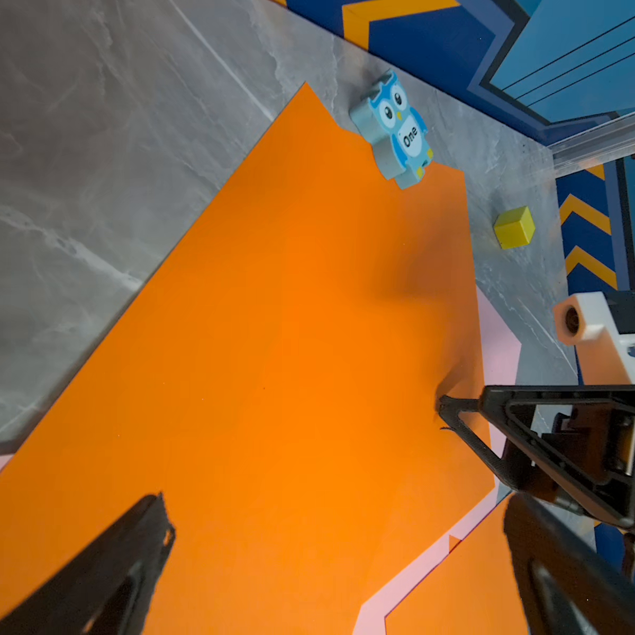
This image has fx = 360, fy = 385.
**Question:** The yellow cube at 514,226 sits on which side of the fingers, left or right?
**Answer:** right

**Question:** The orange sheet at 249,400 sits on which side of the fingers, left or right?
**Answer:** left

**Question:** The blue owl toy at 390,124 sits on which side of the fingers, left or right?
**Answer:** right

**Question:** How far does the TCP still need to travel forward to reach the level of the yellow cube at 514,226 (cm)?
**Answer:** 31.5 centimetres

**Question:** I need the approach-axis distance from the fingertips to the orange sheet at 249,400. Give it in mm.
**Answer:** 86 millimetres

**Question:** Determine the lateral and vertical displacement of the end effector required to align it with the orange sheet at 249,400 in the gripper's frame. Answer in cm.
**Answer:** left: 4.7 centimetres, then down: 3.6 centimetres

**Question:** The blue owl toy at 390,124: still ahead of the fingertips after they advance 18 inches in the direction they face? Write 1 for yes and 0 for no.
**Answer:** 0

